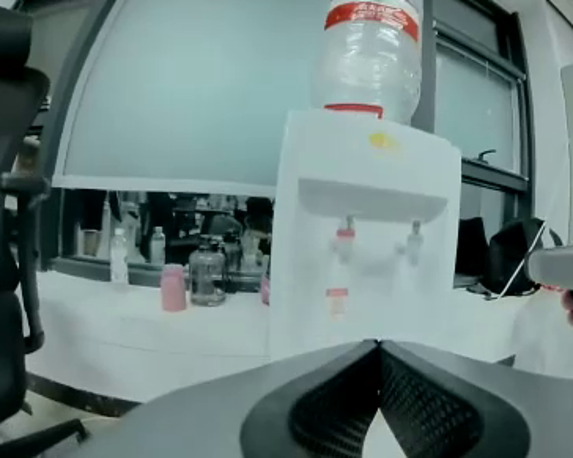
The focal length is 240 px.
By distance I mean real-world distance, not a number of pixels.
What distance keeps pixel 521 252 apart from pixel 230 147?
4.560 feet

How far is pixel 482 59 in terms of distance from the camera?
3.021ft

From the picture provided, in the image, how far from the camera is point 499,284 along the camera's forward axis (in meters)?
0.80

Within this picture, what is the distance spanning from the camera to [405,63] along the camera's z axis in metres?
0.36

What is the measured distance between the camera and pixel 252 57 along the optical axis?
0.96 metres

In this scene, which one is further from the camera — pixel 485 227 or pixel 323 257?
pixel 485 227

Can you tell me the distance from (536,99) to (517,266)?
46.51 inches

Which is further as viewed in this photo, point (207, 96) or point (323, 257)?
point (207, 96)

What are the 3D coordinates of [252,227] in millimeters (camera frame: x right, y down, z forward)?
(-151, -7, 1107)

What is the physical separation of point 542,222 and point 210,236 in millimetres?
1560

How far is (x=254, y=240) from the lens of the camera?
111.7 centimetres

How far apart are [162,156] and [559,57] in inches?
92.16

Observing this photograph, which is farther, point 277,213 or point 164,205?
point 164,205

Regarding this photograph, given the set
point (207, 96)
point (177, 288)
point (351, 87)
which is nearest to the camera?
point (351, 87)

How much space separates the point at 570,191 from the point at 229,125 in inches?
69.75

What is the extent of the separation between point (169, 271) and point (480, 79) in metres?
1.85

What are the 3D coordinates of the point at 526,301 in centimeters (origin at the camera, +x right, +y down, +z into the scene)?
(103.9, 34.7, 67.6)

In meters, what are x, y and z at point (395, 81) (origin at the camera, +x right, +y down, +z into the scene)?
(0.182, -0.280, 0.365)

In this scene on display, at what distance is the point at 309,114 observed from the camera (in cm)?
31.0

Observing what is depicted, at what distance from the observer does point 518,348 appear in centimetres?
65.0

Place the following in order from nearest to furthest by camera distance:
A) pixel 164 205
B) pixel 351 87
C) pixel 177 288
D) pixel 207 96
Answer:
pixel 351 87
pixel 177 288
pixel 207 96
pixel 164 205

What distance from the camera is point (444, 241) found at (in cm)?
32.3

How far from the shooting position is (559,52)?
64.5 cm
